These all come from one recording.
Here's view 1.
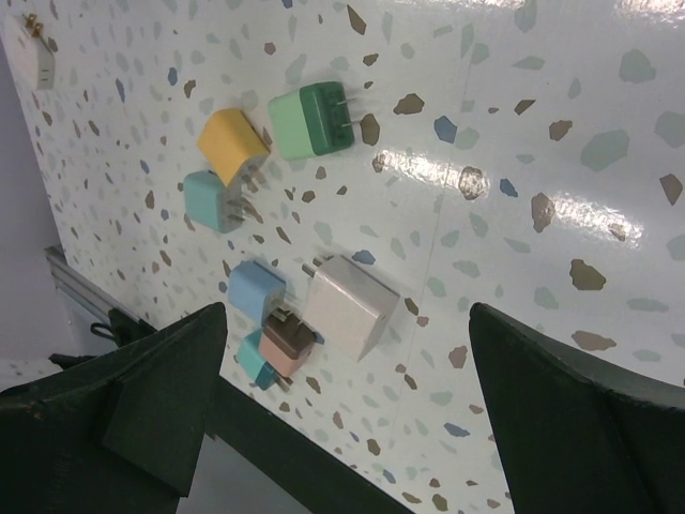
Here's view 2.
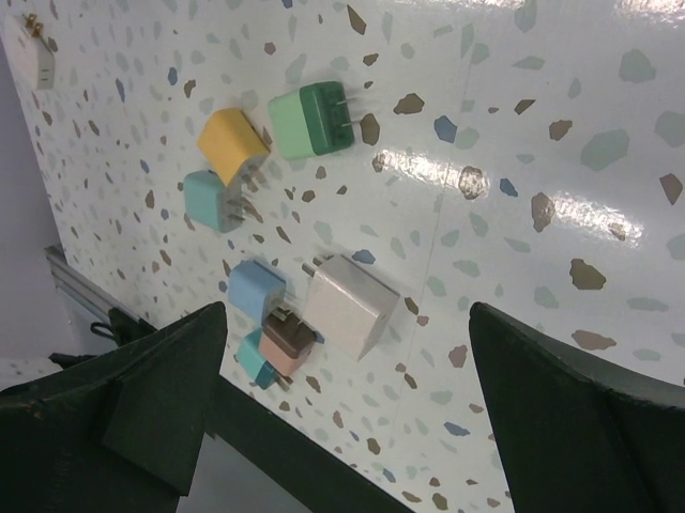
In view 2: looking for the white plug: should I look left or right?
left
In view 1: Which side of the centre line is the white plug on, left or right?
left
